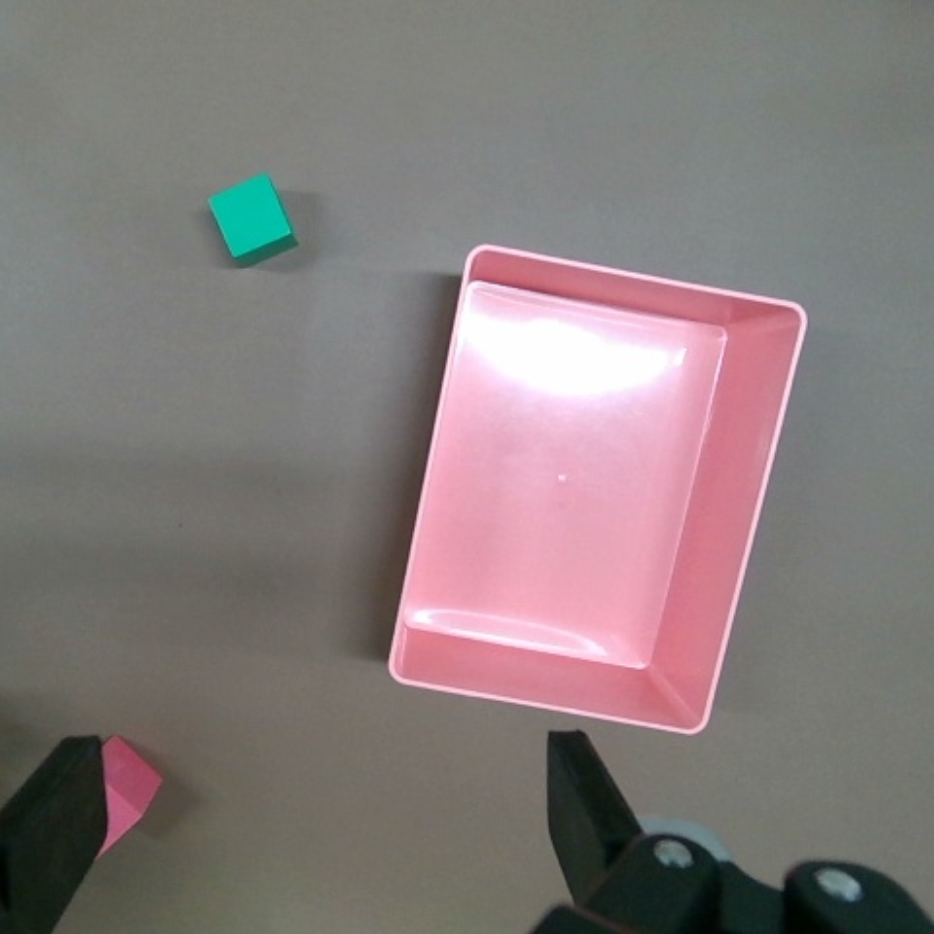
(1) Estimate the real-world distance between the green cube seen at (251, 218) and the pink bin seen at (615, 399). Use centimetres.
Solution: 32.5 cm.
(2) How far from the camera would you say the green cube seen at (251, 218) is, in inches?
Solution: 22.2 in.
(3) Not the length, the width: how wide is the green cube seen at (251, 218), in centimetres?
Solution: 5.0 cm.
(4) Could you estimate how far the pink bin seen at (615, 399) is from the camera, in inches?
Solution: 24.5 in.
